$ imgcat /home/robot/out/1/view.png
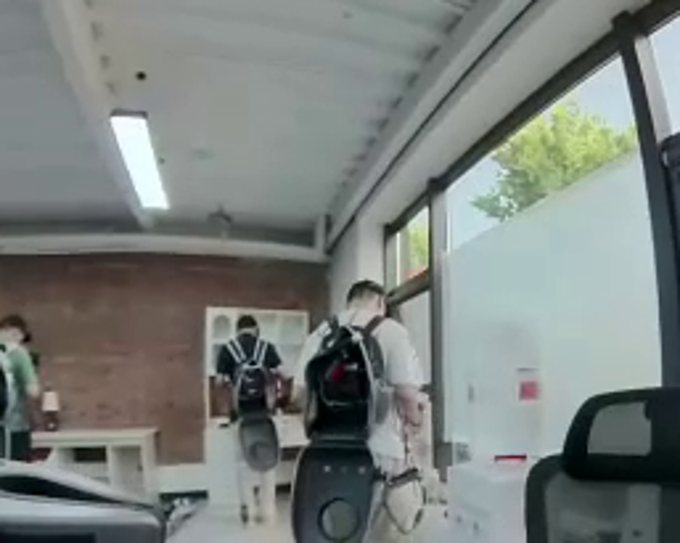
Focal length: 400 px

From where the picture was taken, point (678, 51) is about 3.6 feet away.
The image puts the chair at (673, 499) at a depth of 1.4 feet.
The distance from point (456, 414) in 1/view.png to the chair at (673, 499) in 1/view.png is 6.3 feet.
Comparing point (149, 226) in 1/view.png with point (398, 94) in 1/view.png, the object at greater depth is point (149, 226) in 1/view.png.
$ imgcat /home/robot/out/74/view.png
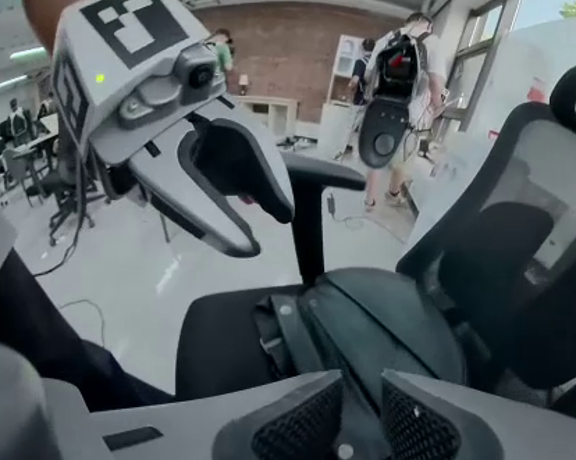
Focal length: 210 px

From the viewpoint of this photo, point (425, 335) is 0.8 feet away.
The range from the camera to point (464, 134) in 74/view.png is 2.2 feet.
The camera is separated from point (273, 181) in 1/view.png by 12.1 feet.
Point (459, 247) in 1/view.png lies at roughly 8.3 feet from the camera.
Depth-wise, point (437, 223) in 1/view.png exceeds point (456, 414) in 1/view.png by 1.7 feet.
